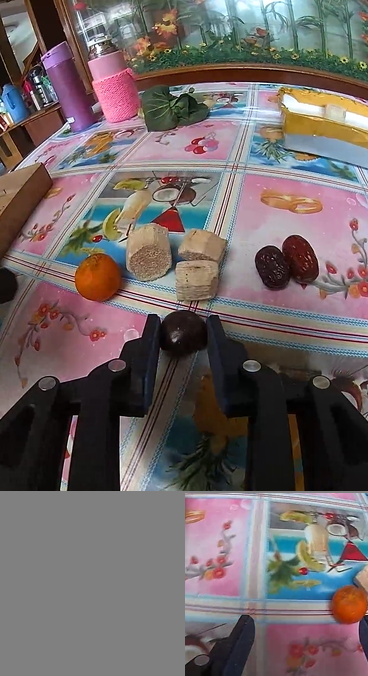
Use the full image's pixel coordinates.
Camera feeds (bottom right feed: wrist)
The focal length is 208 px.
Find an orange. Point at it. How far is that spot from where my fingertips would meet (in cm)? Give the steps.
Where the fingertips would meet: at (306, 617), depth ≈ 13.1 cm
Orange: at (349, 604), depth ≈ 15.9 cm
Forward = object depth - fingertip depth = 15.9 - 13.1 = 2.8 cm
Right of the fingertips ≈ 3.4 cm
Down from the fingertips ≈ -0.3 cm
Distance = sqrt(forward^2 + right^2 + down^2) = sqrt(2.8^2 + 3.4^2 + (-0.3)^2) = 4.4 cm
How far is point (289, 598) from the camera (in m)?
0.176
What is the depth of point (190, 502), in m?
0.215
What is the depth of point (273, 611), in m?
0.166
